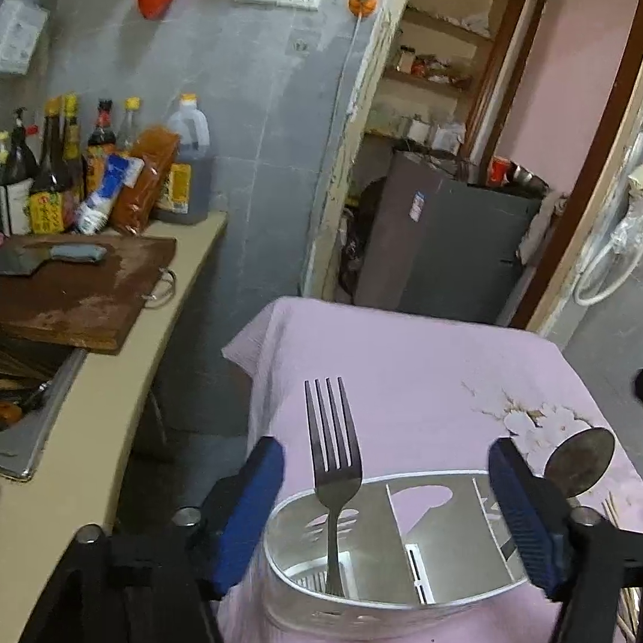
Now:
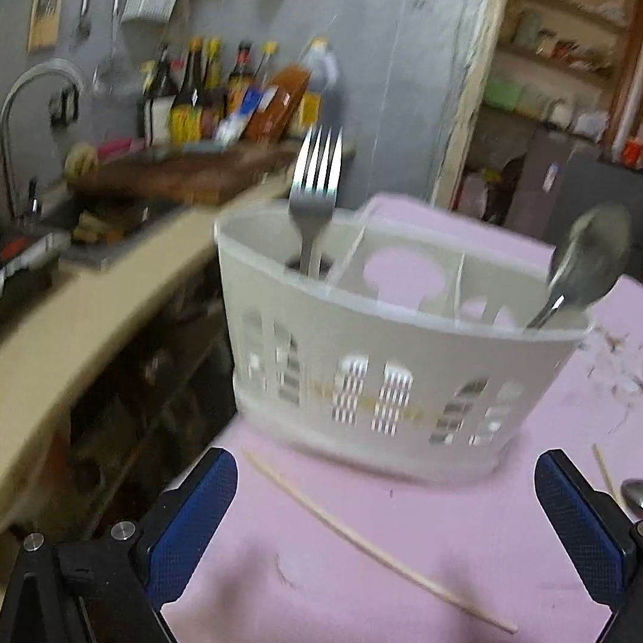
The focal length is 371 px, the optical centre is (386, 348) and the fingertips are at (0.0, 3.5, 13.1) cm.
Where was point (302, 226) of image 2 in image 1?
[324, 498]
